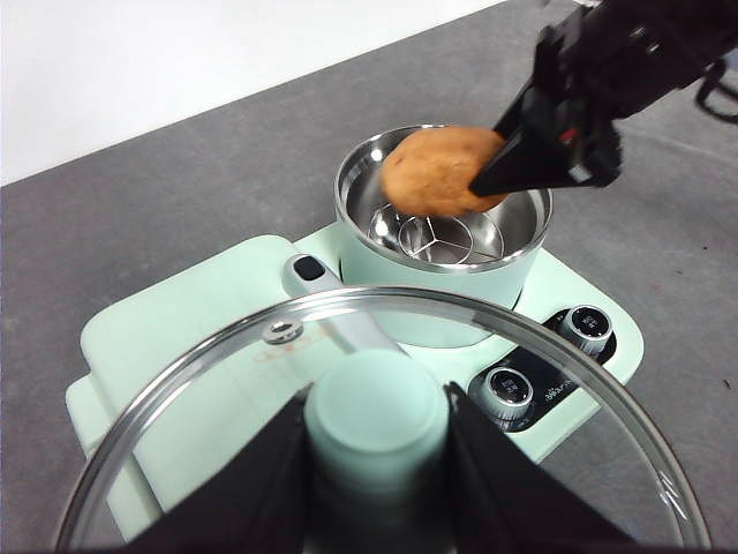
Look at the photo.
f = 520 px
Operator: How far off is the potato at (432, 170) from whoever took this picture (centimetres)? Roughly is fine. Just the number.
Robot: 36
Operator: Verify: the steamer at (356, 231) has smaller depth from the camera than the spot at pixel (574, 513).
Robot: Nope
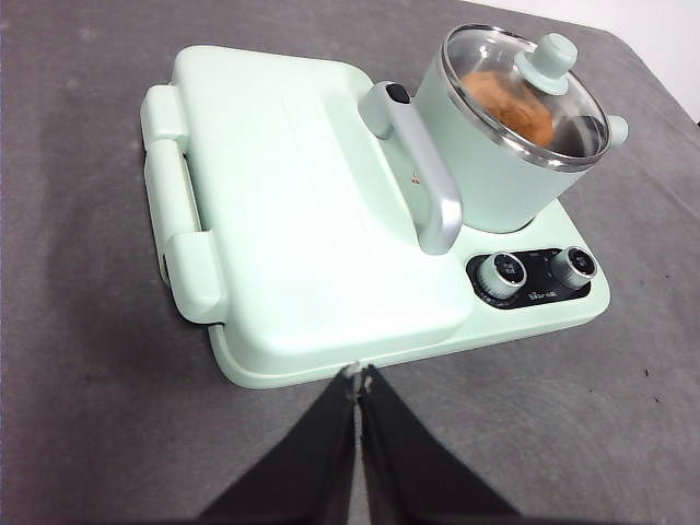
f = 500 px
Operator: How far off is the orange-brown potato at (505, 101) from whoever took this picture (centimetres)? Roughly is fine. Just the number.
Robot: 40
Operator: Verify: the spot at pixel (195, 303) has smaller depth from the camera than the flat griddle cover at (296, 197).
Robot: Yep
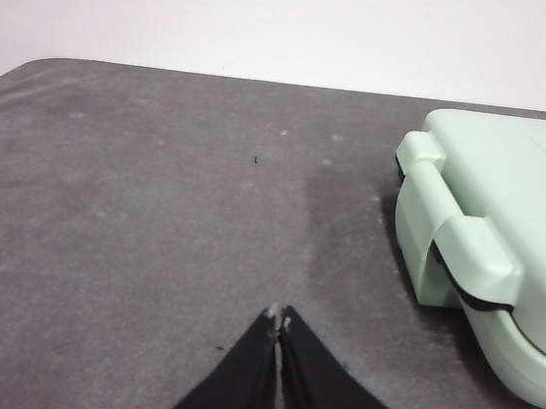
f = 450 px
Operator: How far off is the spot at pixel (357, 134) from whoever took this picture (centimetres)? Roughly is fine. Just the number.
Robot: 54
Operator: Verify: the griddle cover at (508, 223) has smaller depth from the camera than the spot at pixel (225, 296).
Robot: Yep
